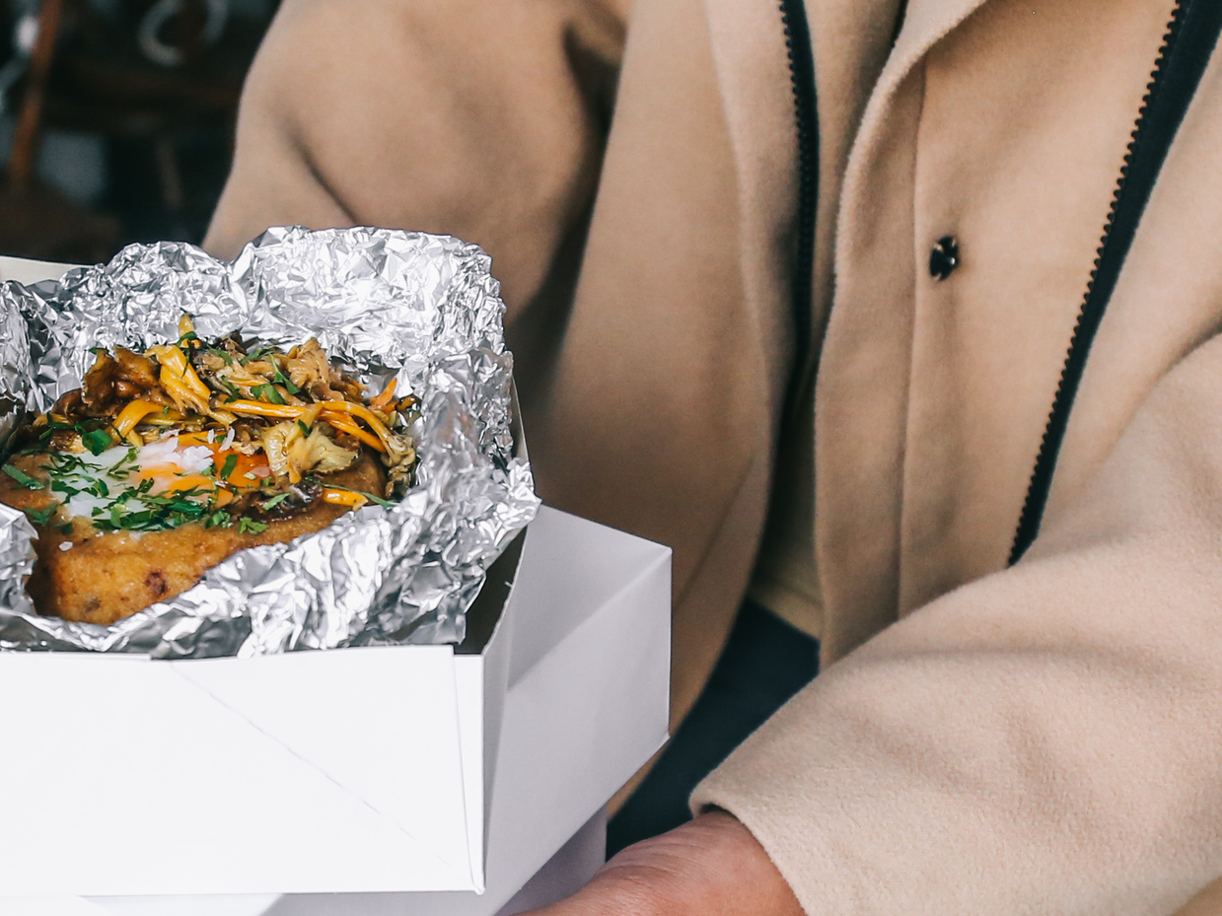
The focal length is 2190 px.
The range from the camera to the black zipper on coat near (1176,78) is 66.0 centimeters.
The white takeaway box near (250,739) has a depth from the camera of 46.9 centimeters.
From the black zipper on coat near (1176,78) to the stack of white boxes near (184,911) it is 39.0 centimeters.
